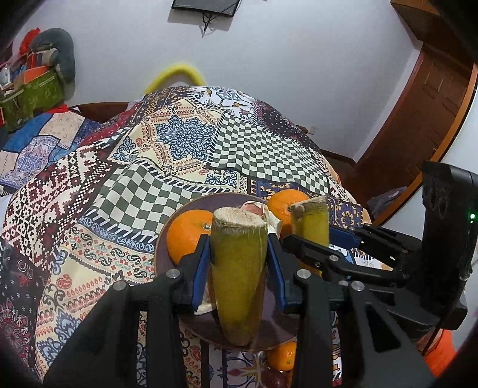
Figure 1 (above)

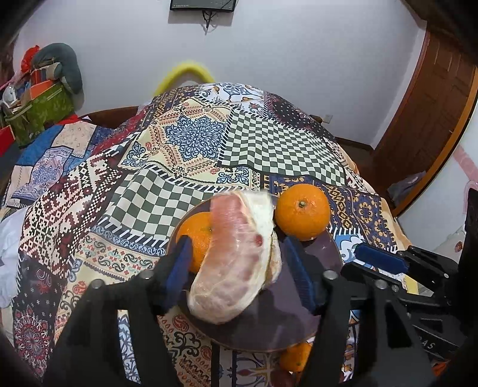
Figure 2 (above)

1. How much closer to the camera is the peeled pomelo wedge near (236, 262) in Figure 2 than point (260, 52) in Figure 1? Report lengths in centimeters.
88.8 centimetres.
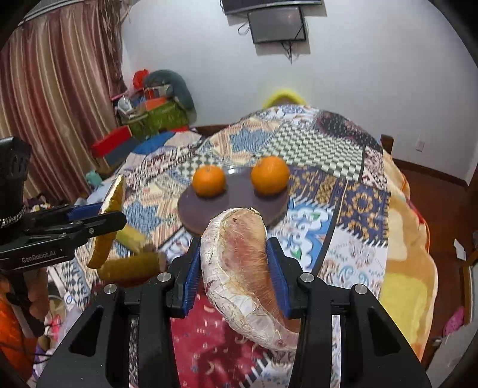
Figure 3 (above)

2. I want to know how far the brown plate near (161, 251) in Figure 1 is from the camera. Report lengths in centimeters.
Approx. 16.1 centimetres.
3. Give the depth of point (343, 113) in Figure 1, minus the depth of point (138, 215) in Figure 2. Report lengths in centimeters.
129.0 centimetres.
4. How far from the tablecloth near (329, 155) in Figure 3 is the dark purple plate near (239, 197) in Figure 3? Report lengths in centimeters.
Approx. 24.9 centimetres.
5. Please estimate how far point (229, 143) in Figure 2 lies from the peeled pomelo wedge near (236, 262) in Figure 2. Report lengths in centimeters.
Approx. 27.5 centimetres.
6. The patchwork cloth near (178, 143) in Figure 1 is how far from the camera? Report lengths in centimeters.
Approx. 31.9 centimetres.
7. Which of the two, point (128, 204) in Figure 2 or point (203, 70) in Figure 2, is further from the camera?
Point (203, 70) in Figure 2.
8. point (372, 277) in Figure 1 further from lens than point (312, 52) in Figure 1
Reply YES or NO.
NO.
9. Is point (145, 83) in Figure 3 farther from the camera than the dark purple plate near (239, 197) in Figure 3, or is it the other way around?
Point (145, 83) in Figure 3.
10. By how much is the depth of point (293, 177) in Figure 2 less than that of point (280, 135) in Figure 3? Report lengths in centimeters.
19.8 centimetres.
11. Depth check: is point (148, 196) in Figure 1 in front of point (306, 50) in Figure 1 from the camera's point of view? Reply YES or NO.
YES.
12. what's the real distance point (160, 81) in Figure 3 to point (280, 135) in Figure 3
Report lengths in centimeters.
Approx. 149.8 centimetres.
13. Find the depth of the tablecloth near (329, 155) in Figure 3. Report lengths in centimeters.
Approx. 39.5 centimetres.
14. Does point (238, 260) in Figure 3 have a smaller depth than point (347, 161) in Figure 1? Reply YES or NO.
YES.
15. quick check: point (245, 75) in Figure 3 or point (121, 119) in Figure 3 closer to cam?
Point (245, 75) in Figure 3.
